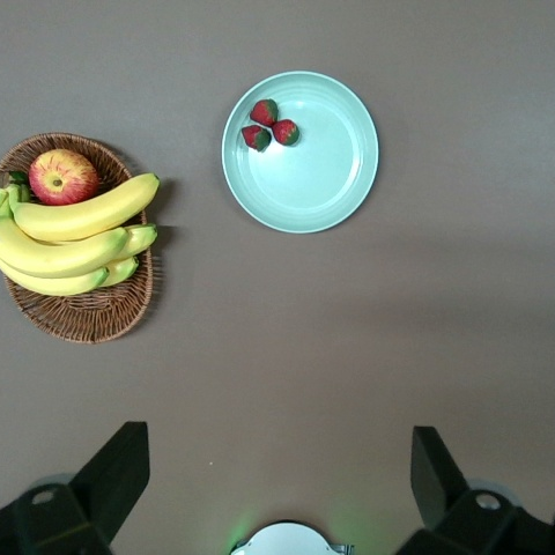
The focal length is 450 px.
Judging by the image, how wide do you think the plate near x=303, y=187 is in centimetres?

19.7 cm

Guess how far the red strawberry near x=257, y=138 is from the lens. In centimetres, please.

55.4 cm

